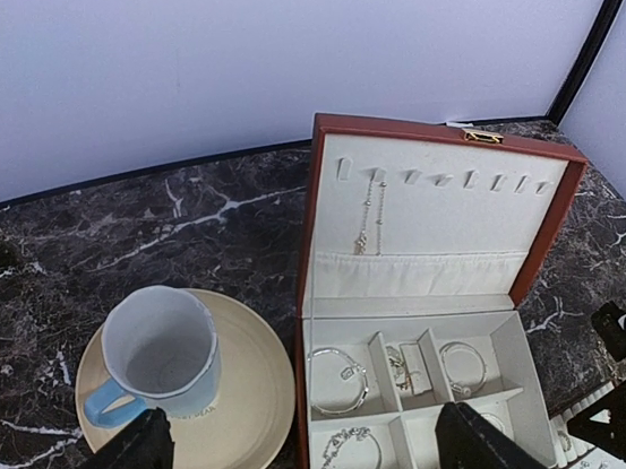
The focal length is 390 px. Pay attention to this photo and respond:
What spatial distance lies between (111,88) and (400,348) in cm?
44.3

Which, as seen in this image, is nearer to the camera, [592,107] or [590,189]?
[590,189]

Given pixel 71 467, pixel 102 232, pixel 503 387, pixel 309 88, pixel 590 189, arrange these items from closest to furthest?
pixel 71 467 → pixel 503 387 → pixel 102 232 → pixel 309 88 → pixel 590 189

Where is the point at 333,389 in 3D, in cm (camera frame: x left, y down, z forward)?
(-2.0, 14.5, 34.4)

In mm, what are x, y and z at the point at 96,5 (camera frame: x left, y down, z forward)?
(229, -245, 319)

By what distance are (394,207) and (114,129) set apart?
0.374 metres

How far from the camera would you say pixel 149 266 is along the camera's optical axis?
0.405m

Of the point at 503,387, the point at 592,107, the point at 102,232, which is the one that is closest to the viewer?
the point at 503,387

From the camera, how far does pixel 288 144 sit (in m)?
0.565

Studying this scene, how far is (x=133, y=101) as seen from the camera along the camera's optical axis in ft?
1.408

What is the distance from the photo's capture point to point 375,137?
0.822ft

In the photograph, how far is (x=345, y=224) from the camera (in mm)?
299

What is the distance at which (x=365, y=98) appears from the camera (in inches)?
22.60

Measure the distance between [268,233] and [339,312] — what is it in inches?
6.19

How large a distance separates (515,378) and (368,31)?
46.4cm

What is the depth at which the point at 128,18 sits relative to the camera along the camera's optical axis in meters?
0.347

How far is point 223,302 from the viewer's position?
1.192ft

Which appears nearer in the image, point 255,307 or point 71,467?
point 71,467

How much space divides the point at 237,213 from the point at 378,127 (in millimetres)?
265

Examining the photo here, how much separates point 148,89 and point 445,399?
1.562ft

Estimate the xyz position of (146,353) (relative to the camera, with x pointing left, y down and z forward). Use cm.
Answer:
(13.6, 9.8, 28.9)

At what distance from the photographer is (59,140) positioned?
1.388 ft

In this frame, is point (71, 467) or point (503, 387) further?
point (503, 387)
